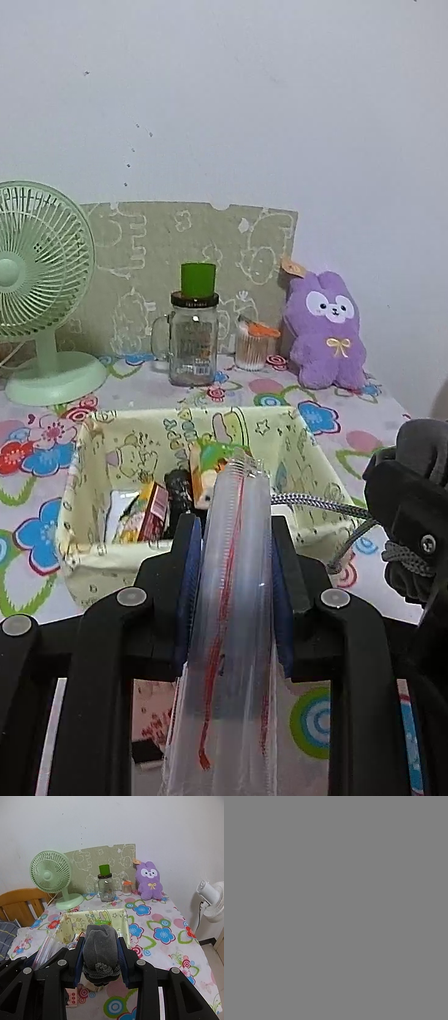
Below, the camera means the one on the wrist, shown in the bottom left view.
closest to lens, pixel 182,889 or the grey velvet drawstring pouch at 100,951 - the grey velvet drawstring pouch at 100,951
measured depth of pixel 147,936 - 0.369 meters
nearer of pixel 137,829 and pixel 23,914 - pixel 137,829
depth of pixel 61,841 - 0.561 meters
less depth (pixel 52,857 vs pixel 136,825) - pixel 52,857
